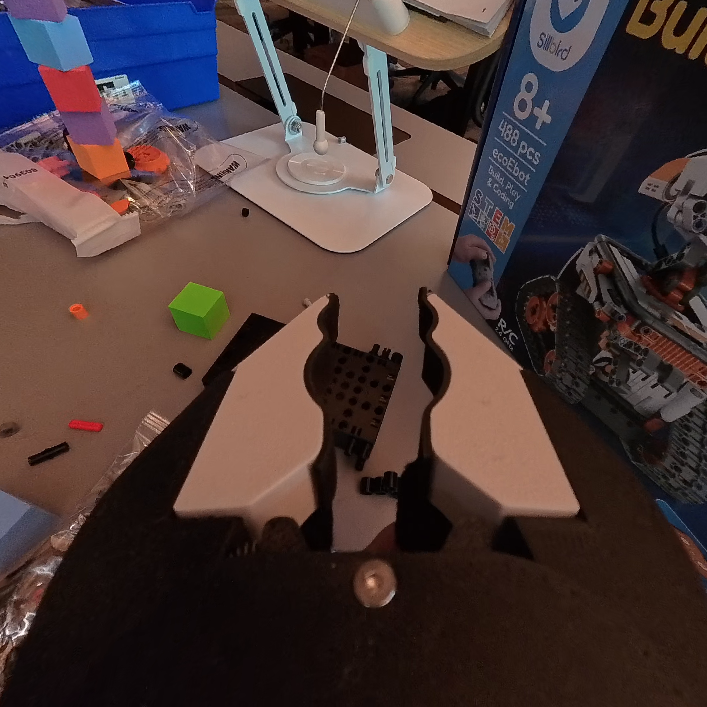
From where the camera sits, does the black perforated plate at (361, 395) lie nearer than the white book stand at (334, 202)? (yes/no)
yes
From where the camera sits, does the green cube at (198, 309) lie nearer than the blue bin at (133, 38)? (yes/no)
yes
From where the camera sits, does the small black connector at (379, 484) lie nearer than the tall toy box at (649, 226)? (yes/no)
no
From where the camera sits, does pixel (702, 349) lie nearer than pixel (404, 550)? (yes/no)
yes
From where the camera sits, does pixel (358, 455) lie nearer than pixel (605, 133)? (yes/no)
no
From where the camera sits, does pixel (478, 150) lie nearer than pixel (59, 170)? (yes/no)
yes
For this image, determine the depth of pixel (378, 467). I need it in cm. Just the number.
21.9
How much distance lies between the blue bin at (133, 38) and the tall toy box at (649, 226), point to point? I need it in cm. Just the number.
48.9
